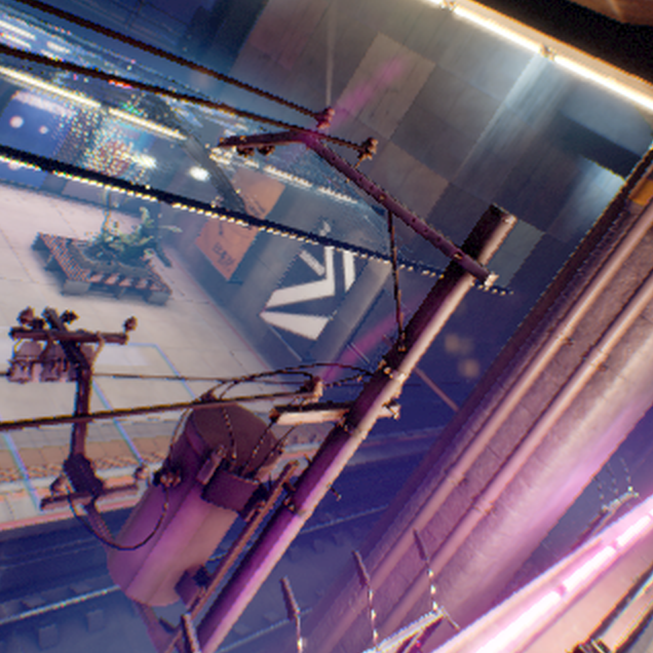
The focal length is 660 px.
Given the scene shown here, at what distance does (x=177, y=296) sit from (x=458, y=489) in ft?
56.0

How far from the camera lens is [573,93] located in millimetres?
22039

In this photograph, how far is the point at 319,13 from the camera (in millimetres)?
24625

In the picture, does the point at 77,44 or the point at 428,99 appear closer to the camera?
the point at 77,44

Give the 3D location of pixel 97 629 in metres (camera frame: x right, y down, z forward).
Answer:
(-4.40, 5.74, 13.85)

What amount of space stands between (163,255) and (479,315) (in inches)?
546

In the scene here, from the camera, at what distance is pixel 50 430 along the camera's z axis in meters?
15.6

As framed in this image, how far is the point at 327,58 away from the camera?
24.2 metres

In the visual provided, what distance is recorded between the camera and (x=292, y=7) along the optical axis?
25.5 m

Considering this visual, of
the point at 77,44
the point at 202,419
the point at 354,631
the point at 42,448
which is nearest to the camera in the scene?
the point at 202,419

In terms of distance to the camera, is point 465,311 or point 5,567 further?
point 465,311

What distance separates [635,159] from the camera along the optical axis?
21632mm

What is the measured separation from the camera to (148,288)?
22629mm

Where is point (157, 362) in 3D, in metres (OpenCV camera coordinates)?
(-5.05, 0.93, 20.31)

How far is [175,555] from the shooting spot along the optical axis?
5.86 metres

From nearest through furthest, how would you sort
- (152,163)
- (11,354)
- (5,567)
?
(5,567)
(11,354)
(152,163)

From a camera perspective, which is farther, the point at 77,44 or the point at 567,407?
the point at 77,44

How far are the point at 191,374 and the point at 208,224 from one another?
7832mm

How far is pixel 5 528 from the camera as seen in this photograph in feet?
42.5

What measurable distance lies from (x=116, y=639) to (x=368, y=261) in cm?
1323

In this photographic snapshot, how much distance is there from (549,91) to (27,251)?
59.1 ft

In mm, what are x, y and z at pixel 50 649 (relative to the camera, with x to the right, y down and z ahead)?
(-4960, 5721, 13010)

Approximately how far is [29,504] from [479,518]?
353 inches
